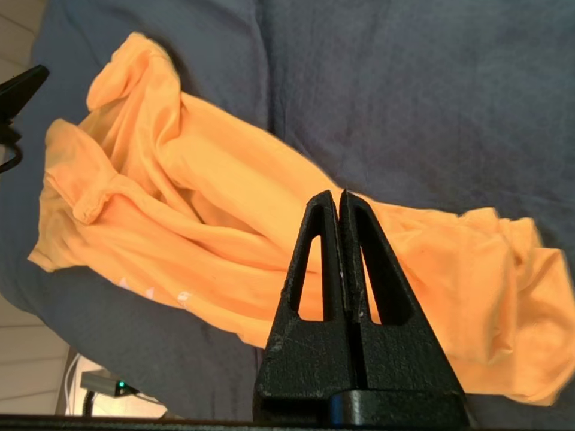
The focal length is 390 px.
<question>Please report the distance between the lens and the point at (235,254).</question>
<answer>29.1cm.</answer>
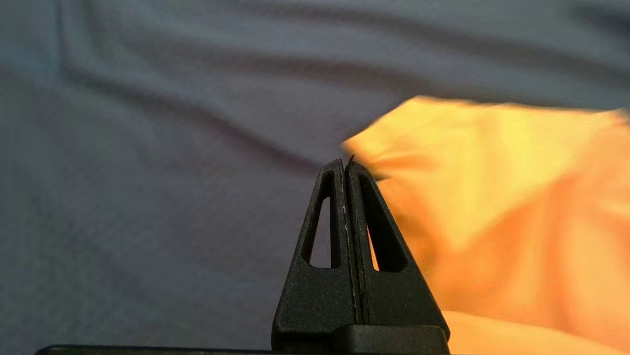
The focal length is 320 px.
<question>Please report the distance between the lens and the garment at (492,197).</question>
<answer>17.0cm.</answer>
